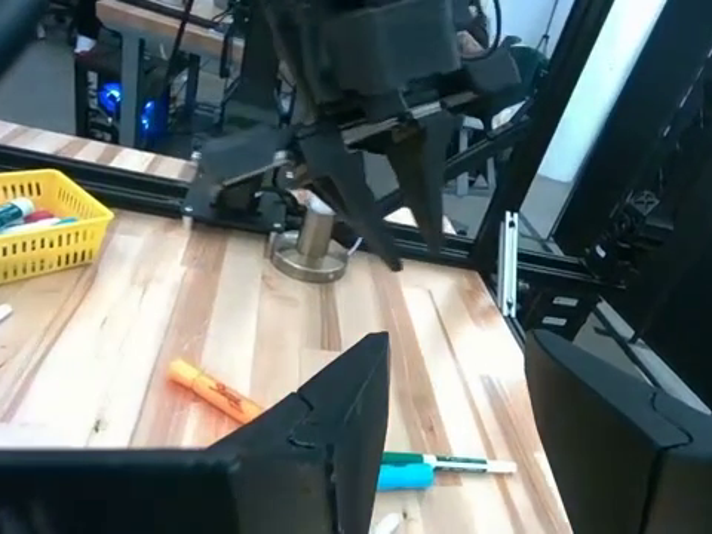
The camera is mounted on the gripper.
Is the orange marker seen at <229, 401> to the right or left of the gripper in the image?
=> left
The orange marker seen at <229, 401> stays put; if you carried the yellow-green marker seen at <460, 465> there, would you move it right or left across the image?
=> left
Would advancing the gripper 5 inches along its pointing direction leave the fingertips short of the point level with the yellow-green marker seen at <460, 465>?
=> yes
